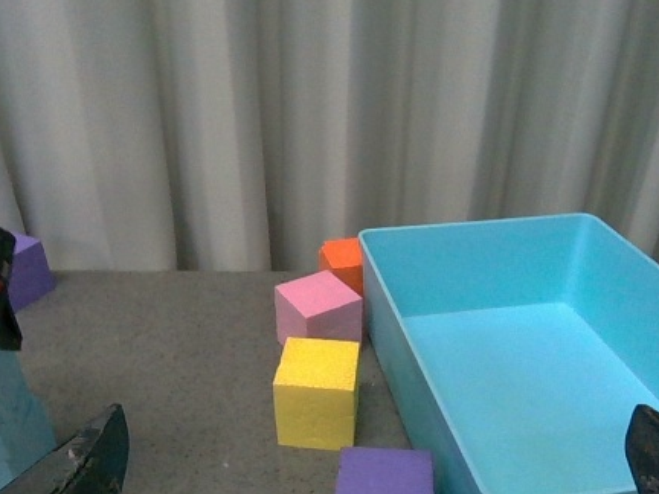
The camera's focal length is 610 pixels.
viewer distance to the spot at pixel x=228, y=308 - 626 millimeters.
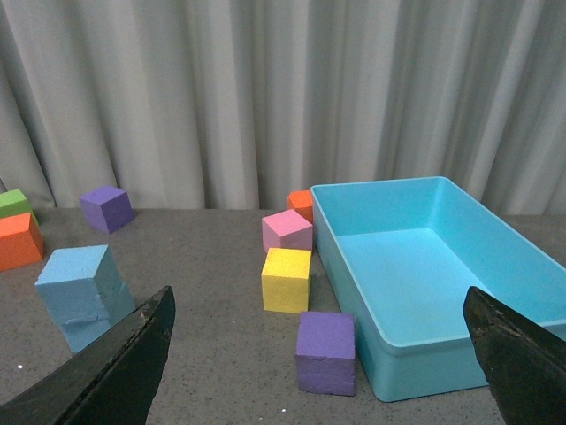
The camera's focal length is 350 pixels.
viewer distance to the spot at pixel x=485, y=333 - 90 millimeters.
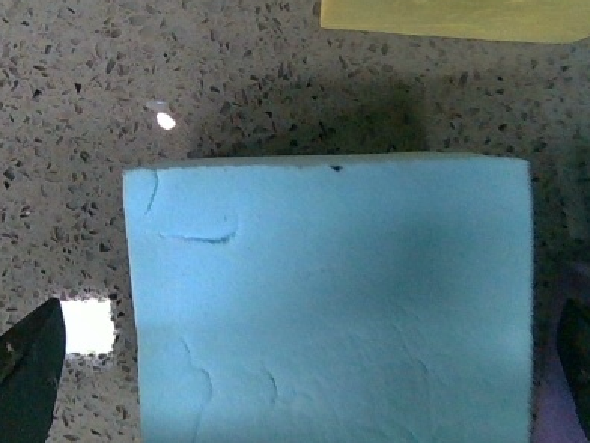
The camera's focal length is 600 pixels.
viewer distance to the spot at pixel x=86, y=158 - 131 millimeters.
